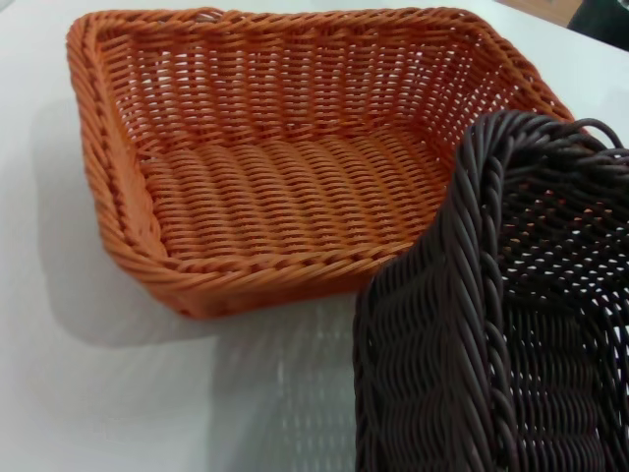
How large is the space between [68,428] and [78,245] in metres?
0.12

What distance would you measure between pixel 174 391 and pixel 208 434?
3.1 centimetres

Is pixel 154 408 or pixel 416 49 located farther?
pixel 416 49

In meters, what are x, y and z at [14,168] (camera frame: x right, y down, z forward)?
(-0.203, -0.048, 0.419)

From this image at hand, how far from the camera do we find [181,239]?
0.39 metres

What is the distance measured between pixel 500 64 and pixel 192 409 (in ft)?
1.05

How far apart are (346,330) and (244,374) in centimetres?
7.3

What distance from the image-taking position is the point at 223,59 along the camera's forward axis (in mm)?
431

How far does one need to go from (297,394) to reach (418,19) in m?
0.29

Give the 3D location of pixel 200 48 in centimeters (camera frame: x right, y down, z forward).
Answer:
(-7.6, -13.4, 42.4)

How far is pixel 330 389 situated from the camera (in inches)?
14.12

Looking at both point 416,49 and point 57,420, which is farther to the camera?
point 416,49

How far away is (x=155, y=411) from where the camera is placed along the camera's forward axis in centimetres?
33.1

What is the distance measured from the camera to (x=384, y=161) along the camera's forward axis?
47.8cm

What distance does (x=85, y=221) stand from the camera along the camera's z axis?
0.40 m

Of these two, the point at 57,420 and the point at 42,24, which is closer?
the point at 57,420

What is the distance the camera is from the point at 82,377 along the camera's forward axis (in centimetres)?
33.6

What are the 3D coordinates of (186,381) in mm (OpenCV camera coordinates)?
(-70, 82, 345)

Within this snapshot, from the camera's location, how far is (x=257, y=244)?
397 millimetres

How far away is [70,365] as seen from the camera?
33.9 centimetres

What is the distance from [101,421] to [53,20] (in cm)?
36.7
